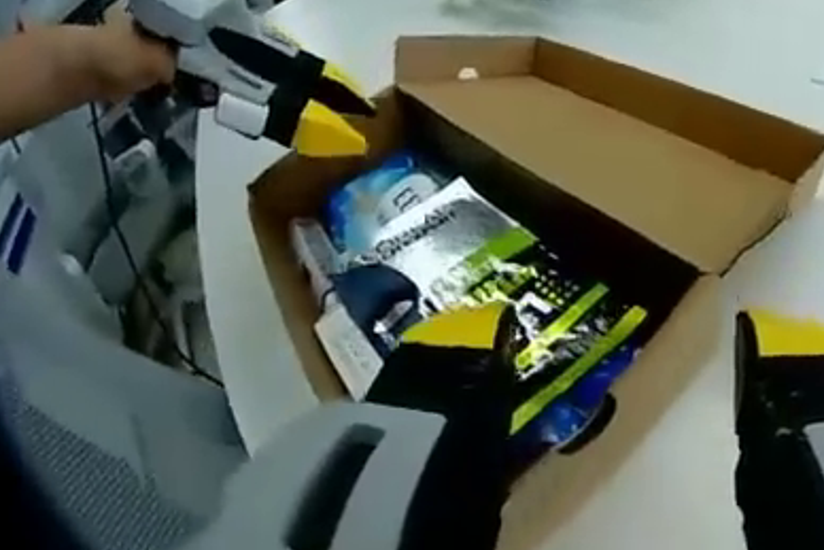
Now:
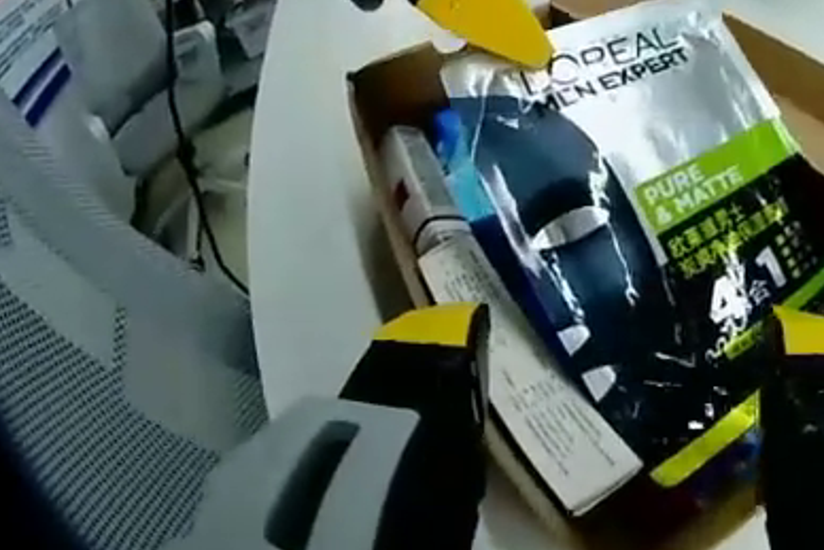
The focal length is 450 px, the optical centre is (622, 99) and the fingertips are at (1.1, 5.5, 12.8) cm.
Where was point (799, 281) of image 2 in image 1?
[563, 307]
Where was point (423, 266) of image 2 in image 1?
[319, 330]
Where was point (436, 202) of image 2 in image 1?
[332, 276]
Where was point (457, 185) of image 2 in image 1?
[351, 258]
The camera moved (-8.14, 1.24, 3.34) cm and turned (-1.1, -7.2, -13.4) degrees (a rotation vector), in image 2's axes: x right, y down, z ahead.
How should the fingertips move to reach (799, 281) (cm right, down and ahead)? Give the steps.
Same point in image 1: (563, 307)
Lens distortion: too large to triangulate
Depth by eye ≈ 14.8 cm
Right of the camera ≈ 6.6 cm
Down from the camera ≈ 6.7 cm
Offset = (right, down, depth) - fingertips = (6.6, 6.7, 14.8) - (1.1, 5.5, 12.8) = (5.5, 1.2, 2.0) cm
Is that point where the fingertips would close? no
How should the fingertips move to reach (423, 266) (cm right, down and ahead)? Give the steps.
Same point in image 1: (319, 330)
Lens distortion: too large to triangulate
Depth by eye ≈ 16.3 cm
Right of the camera ≈ -8.2 cm
Down from the camera ≈ 6.9 cm
Offset = (right, down, depth) - fingertips = (-8.2, 6.9, 16.3) - (1.1, 5.5, 12.8) = (-9.3, 1.4, 3.5) cm
Is that point where the fingertips would close? no
